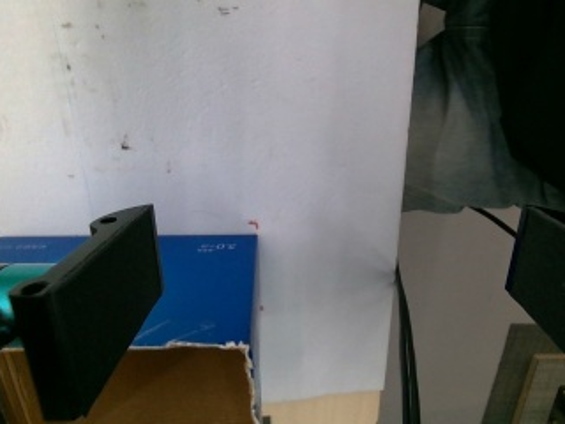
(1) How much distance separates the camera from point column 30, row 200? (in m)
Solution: 0.363 m
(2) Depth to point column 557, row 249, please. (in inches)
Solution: 3.2 in
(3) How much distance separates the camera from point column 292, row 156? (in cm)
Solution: 35.7 cm
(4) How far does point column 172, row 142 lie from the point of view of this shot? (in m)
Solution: 0.349 m
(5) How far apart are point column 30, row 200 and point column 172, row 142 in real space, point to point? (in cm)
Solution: 14.4 cm
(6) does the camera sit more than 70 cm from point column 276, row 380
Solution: no
